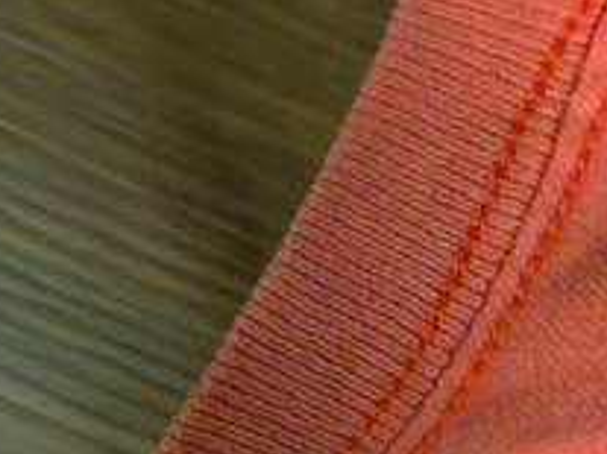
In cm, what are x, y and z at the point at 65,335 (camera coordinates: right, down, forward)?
(-2.5, 1.1, 10.0)

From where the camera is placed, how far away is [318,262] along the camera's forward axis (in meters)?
0.098

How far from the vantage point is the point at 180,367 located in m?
0.100

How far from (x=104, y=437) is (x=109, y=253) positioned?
0.020 metres

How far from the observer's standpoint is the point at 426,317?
0.319 ft

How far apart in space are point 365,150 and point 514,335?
25 millimetres

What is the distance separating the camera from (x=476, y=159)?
0.317ft

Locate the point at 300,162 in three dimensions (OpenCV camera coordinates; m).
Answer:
(0.000, -0.007, 0.098)

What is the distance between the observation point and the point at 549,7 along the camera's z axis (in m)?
0.096

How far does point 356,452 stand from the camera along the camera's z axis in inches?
3.85

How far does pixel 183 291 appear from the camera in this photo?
9.9cm

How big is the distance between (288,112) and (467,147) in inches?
0.73

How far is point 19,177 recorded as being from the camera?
3.92 inches

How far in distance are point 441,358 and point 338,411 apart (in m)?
0.012

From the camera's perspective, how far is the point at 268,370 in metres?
0.098

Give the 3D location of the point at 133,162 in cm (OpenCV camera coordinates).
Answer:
(-1.7, -0.7, 9.9)
